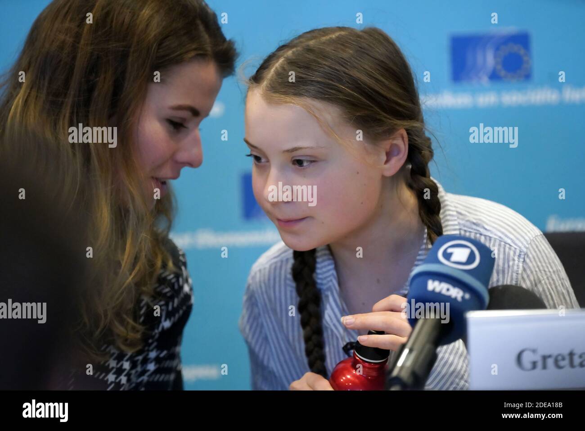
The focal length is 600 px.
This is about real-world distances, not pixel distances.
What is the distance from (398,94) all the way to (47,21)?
0.62 meters

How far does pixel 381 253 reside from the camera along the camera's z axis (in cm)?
108

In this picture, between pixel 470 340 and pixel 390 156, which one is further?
pixel 390 156

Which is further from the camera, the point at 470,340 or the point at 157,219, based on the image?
the point at 157,219

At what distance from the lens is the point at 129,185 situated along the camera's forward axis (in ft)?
3.54

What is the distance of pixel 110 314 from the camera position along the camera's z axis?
3.49 feet

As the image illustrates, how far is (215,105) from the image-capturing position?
109cm

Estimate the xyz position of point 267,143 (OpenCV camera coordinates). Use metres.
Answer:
(-0.04, -0.12, 1.00)

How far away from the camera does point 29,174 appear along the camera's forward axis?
1.05m

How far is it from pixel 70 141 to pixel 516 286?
783mm

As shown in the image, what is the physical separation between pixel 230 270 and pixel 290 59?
392mm

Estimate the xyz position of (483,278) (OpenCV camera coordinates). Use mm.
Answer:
(258, 84, 812)

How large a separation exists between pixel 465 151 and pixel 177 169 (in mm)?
517

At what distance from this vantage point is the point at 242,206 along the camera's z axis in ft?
3.59

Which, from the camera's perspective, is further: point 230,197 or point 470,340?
point 230,197

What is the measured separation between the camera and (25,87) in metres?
1.05

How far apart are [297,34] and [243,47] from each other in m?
0.10

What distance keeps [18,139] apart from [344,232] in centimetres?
59

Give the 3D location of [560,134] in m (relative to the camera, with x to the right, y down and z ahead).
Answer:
(0.46, -0.14, 1.04)

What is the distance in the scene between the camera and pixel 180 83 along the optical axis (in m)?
1.07

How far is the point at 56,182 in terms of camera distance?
1052 millimetres
